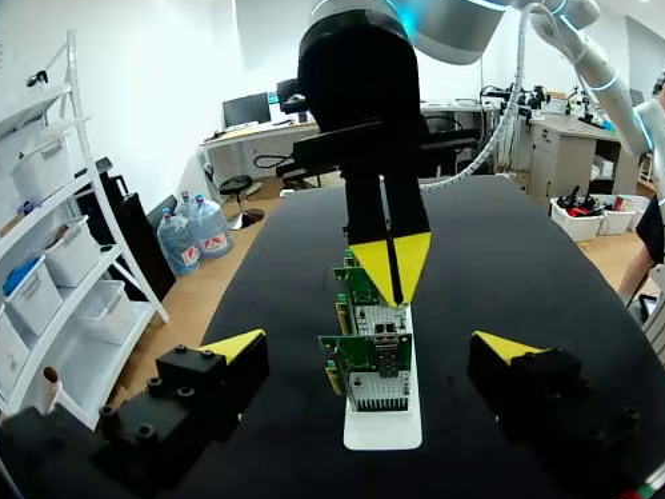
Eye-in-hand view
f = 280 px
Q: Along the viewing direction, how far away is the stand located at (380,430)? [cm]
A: 24.7 centimeters
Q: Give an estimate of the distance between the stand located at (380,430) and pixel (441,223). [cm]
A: 43.6 centimeters
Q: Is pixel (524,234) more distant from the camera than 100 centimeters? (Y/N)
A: N
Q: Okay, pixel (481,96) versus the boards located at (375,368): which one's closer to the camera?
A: the boards located at (375,368)
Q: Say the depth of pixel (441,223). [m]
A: 0.557 meters
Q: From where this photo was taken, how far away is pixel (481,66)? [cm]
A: 217.1 centimeters
